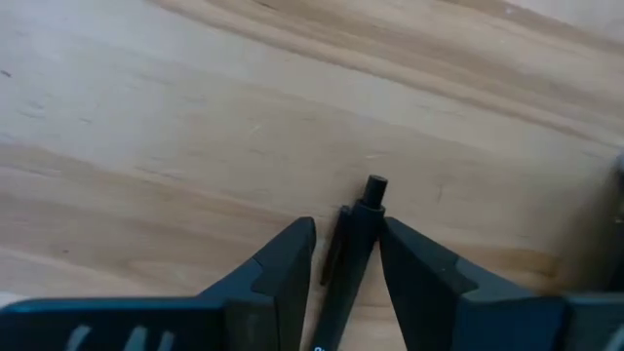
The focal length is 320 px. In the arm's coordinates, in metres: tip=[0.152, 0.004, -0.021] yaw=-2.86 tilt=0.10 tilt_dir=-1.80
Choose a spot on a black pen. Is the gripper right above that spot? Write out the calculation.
Black pen: at (359, 234)
Spot straight below the gripper: (348, 229)
Error right in the picture ≈ 0.002 m
Error up in the picture ≈ 0.003 m
Picture right, in the arm's axes = (cos(yaw), sin(yaw)) = (cos(-2.86), sin(-2.86)) = (-0.961, -0.278)
Picture up, in the arm's axes = (-sin(yaw), cos(yaw)) = (0.278, -0.961)
Move = error right * picture right + error up * picture up = 0.002 * (-0.961, -0.278) + 0.003 * (0.278, -0.961) = (-0.001, -0.003) m
New position = tip + move = (0.152, 0.004) + (-0.001, -0.003) = (0.151, 0.001) m
Length of the move = sqrt((-0.001)^2 + (-0.003)^2) = 0.003 m
Lined up (within 0.02 m)? 0.003 < 0.02, so yes
